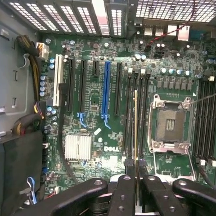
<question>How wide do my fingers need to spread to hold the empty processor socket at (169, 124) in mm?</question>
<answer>About 77 mm, judging by the image.</answer>
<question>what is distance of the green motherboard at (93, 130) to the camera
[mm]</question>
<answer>Looks like 313 mm.</answer>
